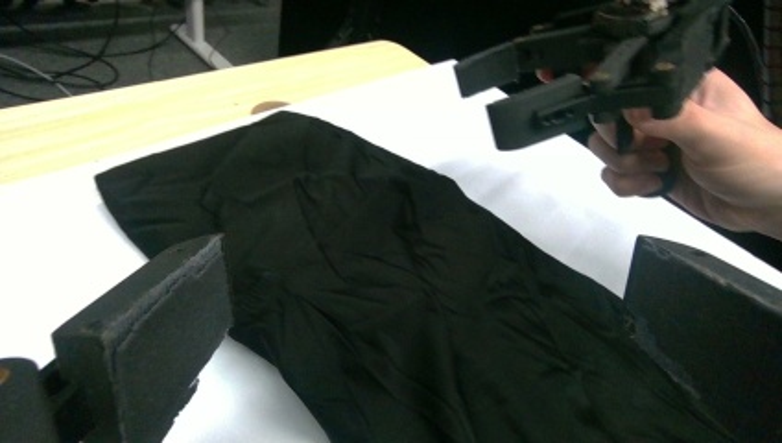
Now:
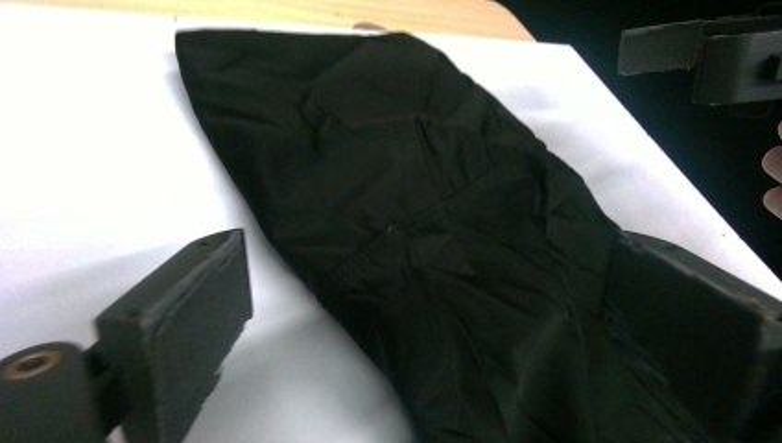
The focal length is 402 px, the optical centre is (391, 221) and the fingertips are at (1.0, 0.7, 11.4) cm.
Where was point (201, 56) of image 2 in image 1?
[117, 187]
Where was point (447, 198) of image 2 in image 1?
[325, 235]
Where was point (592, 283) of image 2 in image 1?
[468, 262]
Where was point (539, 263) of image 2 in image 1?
[397, 263]
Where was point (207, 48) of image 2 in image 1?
[120, 181]
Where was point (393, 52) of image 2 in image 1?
[271, 131]
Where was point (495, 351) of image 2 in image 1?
[365, 337]
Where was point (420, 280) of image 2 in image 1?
[298, 302]
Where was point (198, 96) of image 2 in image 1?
[121, 217]
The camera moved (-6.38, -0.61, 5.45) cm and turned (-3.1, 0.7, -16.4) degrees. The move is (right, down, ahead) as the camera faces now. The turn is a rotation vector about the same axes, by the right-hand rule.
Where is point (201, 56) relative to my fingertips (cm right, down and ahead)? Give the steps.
Match in image 1: (117, 187)
Lens distortion: small
With the camera's turn undone = (117, 187) rotated by (3.1, -0.7, 16.4) degrees = (131, 86)
Disparity in x = 131 - 201 = -70 px
Pixels from centre = 131 - 391 = -260 px
Depth = (focal length · move right - pixels from centre · move ahead) / disparity = (402 · (-6.38) - (-260) · 5.45) / (-70) = (-2564.76 - (-1417)) / (-70) = -1147.76 / (-70) = 16.4 cm
Right of the camera = (x - centre x) · depth / focal length = (201 - 391) · 16.4 / 402 = -7.8 cm
Down from the camera = (y - centre y) · depth / focal length = (56 - 221) · 16.4 / 402 = -6.7 cm
From the fingertips = (right, down, depth) - fingertips = (-7.8, -6.7, 16.4) - (1.0, 0.7, 11.4) = (-8.8, -7.4, 5.0) cm
Between the fingers? no
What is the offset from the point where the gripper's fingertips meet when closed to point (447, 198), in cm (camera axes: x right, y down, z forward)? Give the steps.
Match in image 1: (325, 235)
Lens distortion: small
With the camera's turn undone = (325, 235) rotated by (3.1, -0.7, 16.4) degrees = (322, 194)
Disparity in x = 322 - 447 = -125 px
Pixels from centre = 322 - 391 = -69 px
Depth = (focal length · move right - pixels from centre · move ahead) / disparity = (402 · (-6.38) - (-69) · 5.45) / (-125) = (-2564.76 - (-376.05)) / (-125) = -2188.71 / (-125) = 17.5 cm
Right of the camera = (x - centre x) · depth / focal length = (447 - 391) · 17.5 / 402 = 2.4 cm
Down from the camera = (y - centre y) · depth / focal length = (198 - 221) · 17.5 / 402 = -1.0 cm
From the fingertips = (right, down, depth) - fingertips = (2.4, -1.0, 17.5) - (1.0, 0.7, 11.4) = (1.4, -1.7, 6.1) cm
Between the fingers? no
